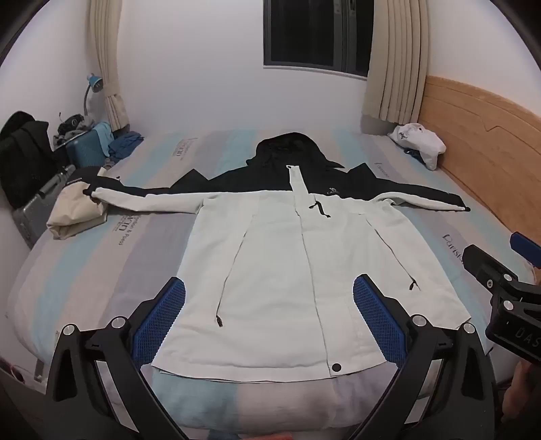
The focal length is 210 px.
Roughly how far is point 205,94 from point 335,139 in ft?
2.70

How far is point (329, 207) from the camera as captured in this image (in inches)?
23.72

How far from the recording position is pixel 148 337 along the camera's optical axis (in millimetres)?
65

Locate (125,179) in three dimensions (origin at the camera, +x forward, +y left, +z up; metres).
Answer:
(0.788, 0.666, 0.197)

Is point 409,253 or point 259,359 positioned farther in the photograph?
point 409,253

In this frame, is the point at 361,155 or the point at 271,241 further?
the point at 361,155

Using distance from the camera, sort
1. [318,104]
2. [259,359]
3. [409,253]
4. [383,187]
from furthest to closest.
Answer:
[318,104] → [383,187] → [409,253] → [259,359]

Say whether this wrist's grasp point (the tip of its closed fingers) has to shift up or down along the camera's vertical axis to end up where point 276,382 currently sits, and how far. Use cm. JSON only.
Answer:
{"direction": "down", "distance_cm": 19.8}

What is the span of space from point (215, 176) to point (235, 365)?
2.229 feet

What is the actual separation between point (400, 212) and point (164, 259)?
654 mm

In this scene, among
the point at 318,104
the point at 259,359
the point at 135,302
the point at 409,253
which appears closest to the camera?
the point at 259,359

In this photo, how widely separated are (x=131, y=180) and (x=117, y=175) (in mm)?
157

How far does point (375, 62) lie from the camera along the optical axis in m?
0.82

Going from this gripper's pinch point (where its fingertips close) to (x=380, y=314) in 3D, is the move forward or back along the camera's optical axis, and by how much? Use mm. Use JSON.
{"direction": "back", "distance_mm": 55}

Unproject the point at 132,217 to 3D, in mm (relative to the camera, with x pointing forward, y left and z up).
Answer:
(556, 432, 16)

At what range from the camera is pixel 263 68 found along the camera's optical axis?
97.0 cm

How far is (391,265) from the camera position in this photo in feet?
1.32

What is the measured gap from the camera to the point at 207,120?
3.800 ft

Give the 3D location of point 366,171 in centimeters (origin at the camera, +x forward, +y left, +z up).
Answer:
(70.7, -36.3, 19.1)

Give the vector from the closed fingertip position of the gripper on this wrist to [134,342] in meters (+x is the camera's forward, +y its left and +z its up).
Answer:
(-0.073, 0.051, -0.011)

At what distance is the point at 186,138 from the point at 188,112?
0.20m

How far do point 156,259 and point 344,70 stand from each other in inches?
54.74

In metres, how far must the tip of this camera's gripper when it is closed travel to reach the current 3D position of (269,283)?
0.26

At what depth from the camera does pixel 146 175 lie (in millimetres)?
806

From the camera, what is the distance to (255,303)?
347 mm

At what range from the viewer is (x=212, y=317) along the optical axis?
325 mm

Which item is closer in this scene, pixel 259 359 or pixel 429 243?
pixel 259 359
